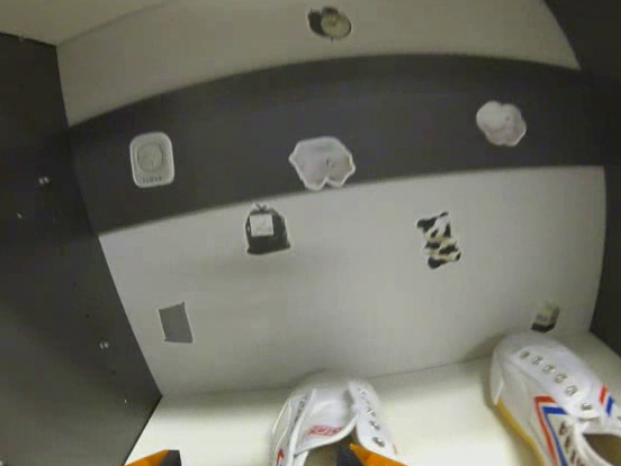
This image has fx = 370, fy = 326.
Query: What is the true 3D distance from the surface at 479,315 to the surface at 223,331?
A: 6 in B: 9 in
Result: B: 9 in
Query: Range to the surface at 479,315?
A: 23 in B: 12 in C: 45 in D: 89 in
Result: B: 12 in
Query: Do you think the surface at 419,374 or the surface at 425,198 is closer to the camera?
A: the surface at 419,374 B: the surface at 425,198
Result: B: the surface at 425,198
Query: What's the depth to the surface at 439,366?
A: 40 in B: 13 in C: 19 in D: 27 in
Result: B: 13 in
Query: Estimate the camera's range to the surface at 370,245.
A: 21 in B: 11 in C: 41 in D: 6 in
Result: B: 11 in
